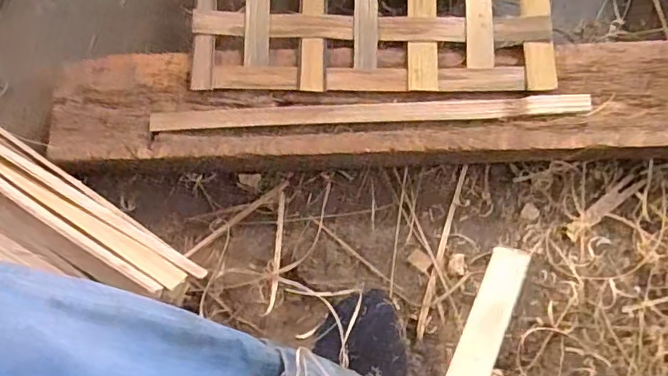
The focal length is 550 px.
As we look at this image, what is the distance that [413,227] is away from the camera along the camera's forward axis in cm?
54.4

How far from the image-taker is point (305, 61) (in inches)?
21.00

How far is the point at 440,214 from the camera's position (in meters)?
0.55

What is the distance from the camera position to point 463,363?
1.001ft

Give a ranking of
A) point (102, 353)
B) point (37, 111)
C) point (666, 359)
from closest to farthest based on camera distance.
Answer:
point (102, 353) < point (666, 359) < point (37, 111)

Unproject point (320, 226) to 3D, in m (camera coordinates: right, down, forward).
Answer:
(-0.014, 0.038, 0.544)

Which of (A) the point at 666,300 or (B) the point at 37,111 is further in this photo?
(B) the point at 37,111

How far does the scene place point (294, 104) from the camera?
529mm

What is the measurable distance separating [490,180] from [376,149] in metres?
0.13

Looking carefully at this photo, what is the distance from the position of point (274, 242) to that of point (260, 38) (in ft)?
0.66

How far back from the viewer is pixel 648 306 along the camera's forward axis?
518mm

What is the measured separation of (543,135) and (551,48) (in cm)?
8.6

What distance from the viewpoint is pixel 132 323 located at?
0.34 metres

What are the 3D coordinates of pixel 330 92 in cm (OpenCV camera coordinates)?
(-0.3, -9.2, 53.0)

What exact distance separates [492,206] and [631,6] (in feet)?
0.91

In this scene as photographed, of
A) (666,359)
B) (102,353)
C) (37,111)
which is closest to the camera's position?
(102,353)

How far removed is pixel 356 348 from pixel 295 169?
191 mm

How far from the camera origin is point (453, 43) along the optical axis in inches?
21.11

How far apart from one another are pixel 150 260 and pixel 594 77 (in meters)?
0.45

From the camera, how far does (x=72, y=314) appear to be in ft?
1.04

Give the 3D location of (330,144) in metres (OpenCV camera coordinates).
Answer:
(-0.003, -0.041, 0.521)
